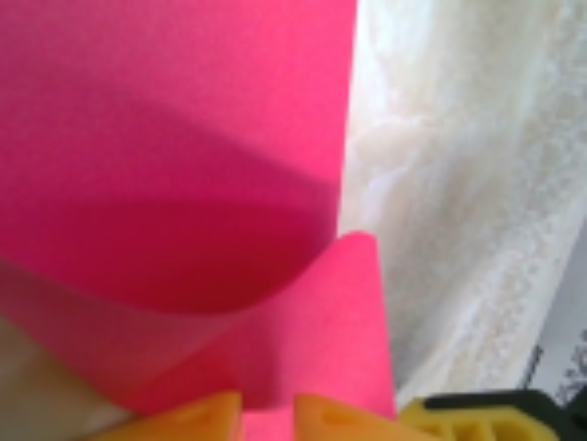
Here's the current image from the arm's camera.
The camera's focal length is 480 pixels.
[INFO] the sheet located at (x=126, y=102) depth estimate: 2.3 inches.
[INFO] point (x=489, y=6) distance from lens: 5.4 inches.
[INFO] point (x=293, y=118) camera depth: 3.2 inches.
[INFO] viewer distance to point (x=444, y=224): 6.6 inches.
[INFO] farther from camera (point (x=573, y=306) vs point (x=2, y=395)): Point (x=573, y=306).
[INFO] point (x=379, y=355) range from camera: 4.4 inches.
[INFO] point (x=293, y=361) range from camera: 3.8 inches.
